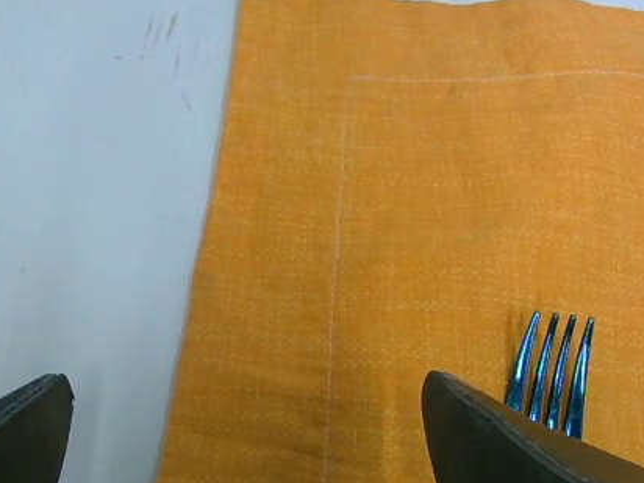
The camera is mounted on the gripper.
Q1. Is the fork located at (x=572, y=404) left or right of the gripper, and by how much (cm)?
A1. right: 9.5

Q2. Robot, how far forward along the approach axis is the fork located at (x=572, y=404) from your fingertips (cm)?
A2. 1.2

